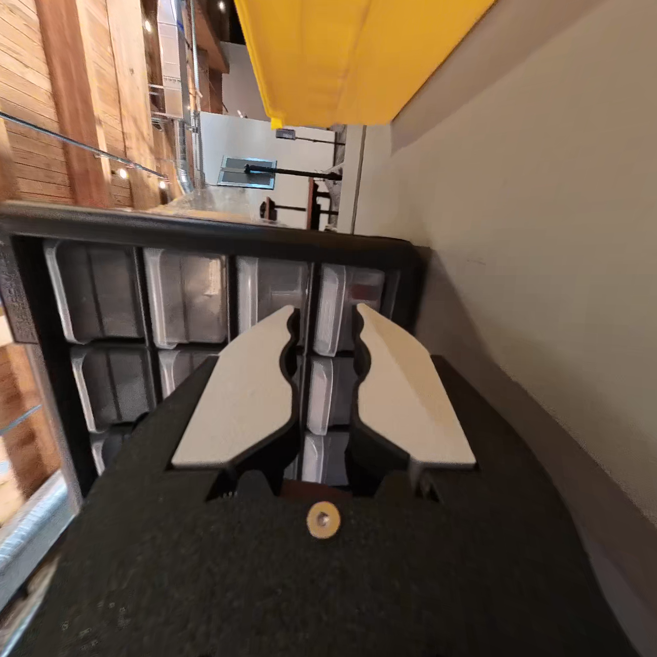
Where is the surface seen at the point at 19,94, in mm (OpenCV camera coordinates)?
(-2957, -2236, 2639)

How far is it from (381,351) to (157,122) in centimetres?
650.0

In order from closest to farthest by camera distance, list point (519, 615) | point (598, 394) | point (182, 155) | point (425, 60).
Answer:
point (519, 615)
point (598, 394)
point (425, 60)
point (182, 155)

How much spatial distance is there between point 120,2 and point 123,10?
0.237 ft

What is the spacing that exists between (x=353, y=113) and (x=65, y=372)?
26.3cm

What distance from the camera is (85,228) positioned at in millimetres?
128

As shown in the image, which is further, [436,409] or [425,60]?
[425,60]

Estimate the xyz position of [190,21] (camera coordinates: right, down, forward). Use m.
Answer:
(-2.365, -5.241, 4.709)

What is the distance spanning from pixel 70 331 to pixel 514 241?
208 mm

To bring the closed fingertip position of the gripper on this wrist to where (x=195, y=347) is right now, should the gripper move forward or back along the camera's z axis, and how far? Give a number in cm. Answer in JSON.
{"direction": "forward", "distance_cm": 2.6}

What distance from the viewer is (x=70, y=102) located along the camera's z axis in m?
3.026

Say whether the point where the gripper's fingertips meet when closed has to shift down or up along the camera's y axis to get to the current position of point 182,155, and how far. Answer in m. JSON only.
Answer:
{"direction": "up", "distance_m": 2.820}

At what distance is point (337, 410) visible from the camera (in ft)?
0.636

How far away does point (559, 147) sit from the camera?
0.080 meters

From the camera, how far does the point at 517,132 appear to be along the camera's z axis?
9.7cm

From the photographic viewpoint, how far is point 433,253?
5.93 inches

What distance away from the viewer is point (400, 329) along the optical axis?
0.349 ft

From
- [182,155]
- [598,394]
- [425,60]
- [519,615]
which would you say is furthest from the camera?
[182,155]

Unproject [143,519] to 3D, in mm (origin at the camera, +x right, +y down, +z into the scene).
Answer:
(-35, 36, 52)

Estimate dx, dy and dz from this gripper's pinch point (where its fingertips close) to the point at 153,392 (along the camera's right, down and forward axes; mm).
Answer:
(-109, 50, 29)

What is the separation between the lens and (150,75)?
4.362 meters

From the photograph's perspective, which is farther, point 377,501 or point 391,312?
point 391,312

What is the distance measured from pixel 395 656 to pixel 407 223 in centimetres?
19.9

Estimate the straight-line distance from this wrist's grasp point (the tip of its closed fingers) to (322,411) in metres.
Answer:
0.074

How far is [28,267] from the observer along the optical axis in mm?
133

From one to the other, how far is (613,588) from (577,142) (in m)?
0.109

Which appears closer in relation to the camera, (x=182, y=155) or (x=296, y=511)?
(x=296, y=511)
